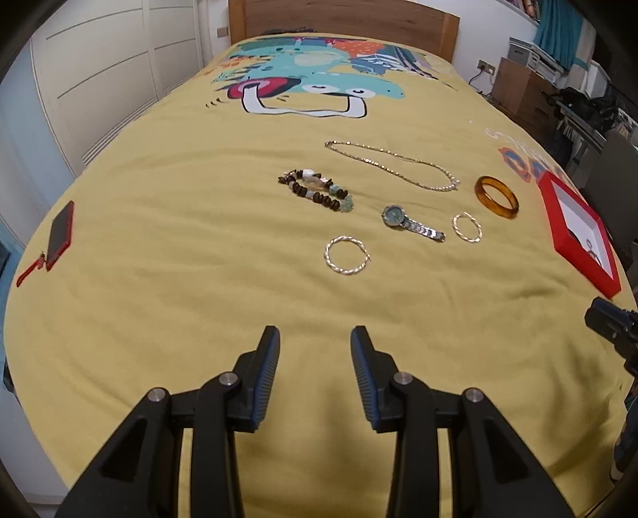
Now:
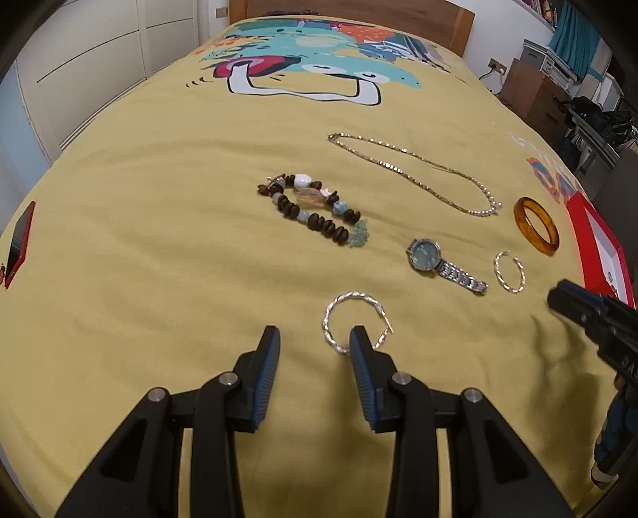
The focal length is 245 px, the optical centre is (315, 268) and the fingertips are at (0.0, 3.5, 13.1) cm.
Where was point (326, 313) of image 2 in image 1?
[326, 249]
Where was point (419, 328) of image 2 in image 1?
[389, 258]
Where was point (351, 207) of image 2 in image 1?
[341, 188]
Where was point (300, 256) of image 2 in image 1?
[307, 216]
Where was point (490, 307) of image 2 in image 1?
[447, 248]
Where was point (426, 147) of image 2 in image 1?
[400, 145]
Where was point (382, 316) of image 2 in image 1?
[363, 250]
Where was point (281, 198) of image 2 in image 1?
[294, 184]
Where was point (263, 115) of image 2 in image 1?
[276, 130]
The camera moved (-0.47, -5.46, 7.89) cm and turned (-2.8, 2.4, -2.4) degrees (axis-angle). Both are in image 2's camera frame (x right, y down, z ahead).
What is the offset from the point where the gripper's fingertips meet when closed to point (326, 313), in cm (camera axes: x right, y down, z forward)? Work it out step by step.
In image 1: (326, 249)
Lens distortion: small
Corrected for the turn = (326, 249) rotated by (2.8, -2.4, 2.4) degrees = (317, 237)
Shift in y = 237 - 313 = -76 px
Pixels from centre = 237 - 268 = -31 px
Depth = (focal length * move down - pixels from centre * move ahead) / shift = (245 * (-5.46) - (-31) * 7.89) / (-76) = (-1337.7 - (-244.59)) / (-76) = -1093.11 / (-76) = 14.4 cm
Right of the camera = (x - centre x) * depth / focal length = (326 - 315) * 14.4 / 245 = 0.6 cm
Down from the camera = (y - centre y) * depth / focal length = (313 - 268) * 14.4 / 245 = 2.6 cm
Offset = (right, down, depth) - fingertips = (0.6, 2.6, 14.4) - (0.0, 3.5, 13.1) = (0.6, -0.9, 1.3) cm
Between the fingers? no
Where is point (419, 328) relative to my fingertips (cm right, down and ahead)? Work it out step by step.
In image 1: (389, 258)
Lens distortion: too large to triangulate
Depth by eye ~ 13.9 cm
Right of the camera ~ 6.4 cm
Down from the camera ~ 3.7 cm
Offset = (right, down, depth) - fingertips = (6.4, 3.7, 13.9) - (0.0, 3.5, 13.1) = (6.4, 0.2, 0.8) cm
Between the fingers? no
